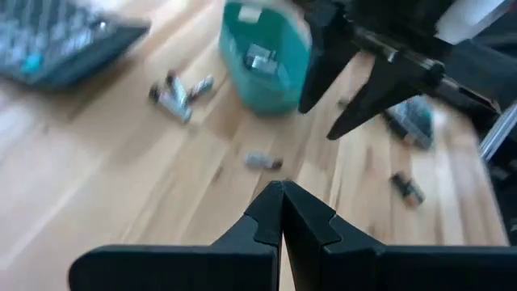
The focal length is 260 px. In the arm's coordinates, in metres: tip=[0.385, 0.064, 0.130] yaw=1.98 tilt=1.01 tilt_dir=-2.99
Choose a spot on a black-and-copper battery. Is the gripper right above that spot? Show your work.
Black-and-copper battery: at (409, 191)
Where the gripper would land: (209, 261)
Error right in the image ≈ 0.261 m
Error up in the image ≈ 0.107 m
Image right, in the arm's axes = (cos(yaw), sin(yaw)) = (cos(1.98), sin(1.98)) = (-0.398, 0.917)
Image up, in the arm's axes = (-sin(yaw), cos(yaw)) = (-0.917, -0.398)
Move = error right × image right + error up × image up = 0.261 × (-0.398, 0.917) + 0.107 × (-0.917, -0.398) = (-0.202, 0.197) m
New position = tip + move = (0.385, 0.064) + (-0.202, 0.197) = (0.183, 0.261) m
Length of the move = √((-0.202)² + 0.197²) = 0.282 m
Lined up (within 0.02 m)? 0.282 ≥ 0.02, so no
